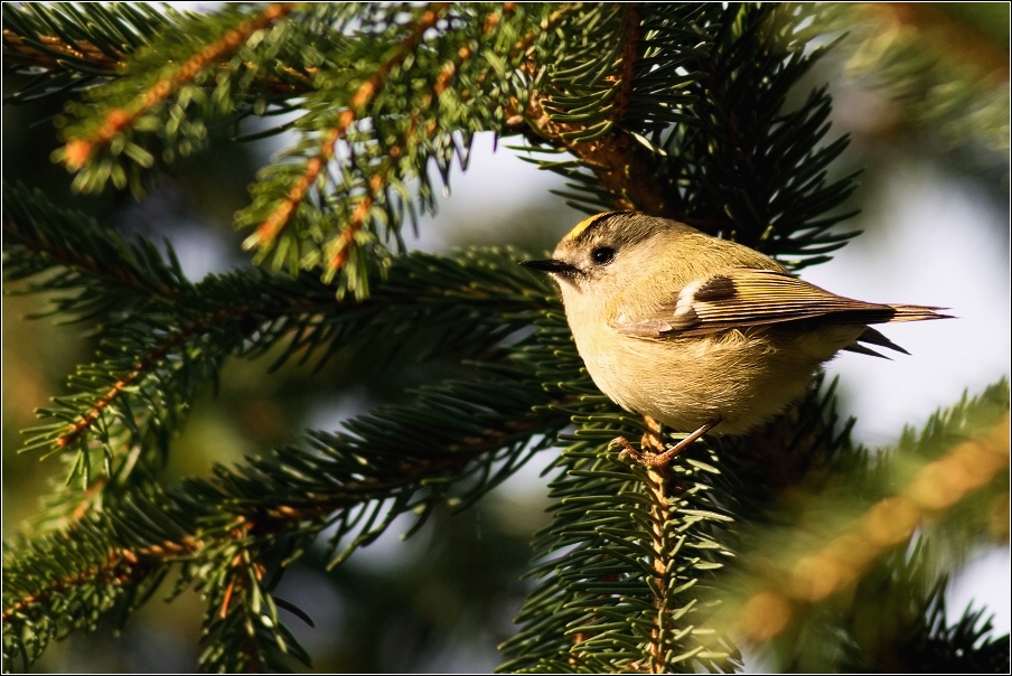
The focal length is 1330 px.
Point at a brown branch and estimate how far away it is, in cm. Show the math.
Pixel: (141, 371)
Endpoints: (56, 442), (244, 306)
Size in the image = √((244 − 56)² + (442 − 306)²) = 232 px
Real size ≈ 4.3 cm
Distance = focal length × real size / size in the image = 1330 × 4.3 / 232 = 24.7 cm
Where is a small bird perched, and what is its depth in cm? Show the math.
Pixel: (700, 322)
Endpoints: (525, 262), (905, 353)
Size in the image = √((905 − 525)² + (353 − 262)²) = 391 px
Real size ≈ 8.6 cm
Distance = focal length × real size / size in the image = 1330 × 8.6 / 391 = 29.3 cm
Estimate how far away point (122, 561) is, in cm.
25.4
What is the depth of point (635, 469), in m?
0.25
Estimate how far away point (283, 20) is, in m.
0.20
